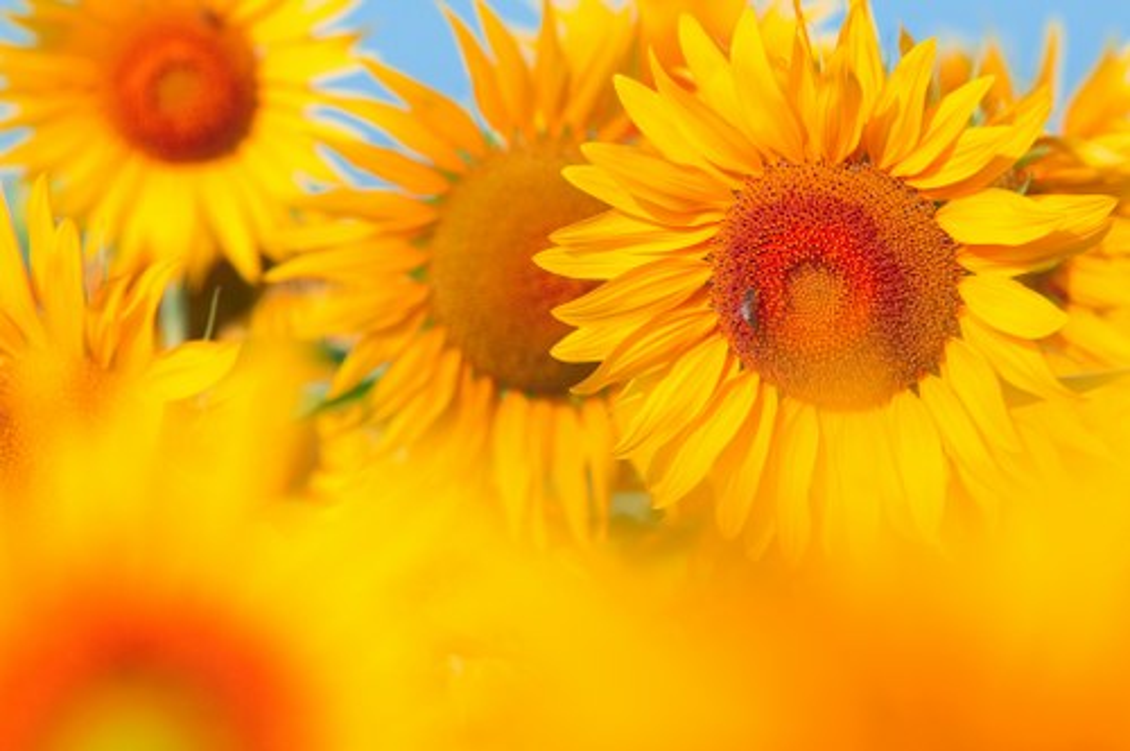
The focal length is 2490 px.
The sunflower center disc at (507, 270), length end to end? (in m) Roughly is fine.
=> 0.08
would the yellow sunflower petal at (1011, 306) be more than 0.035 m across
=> no
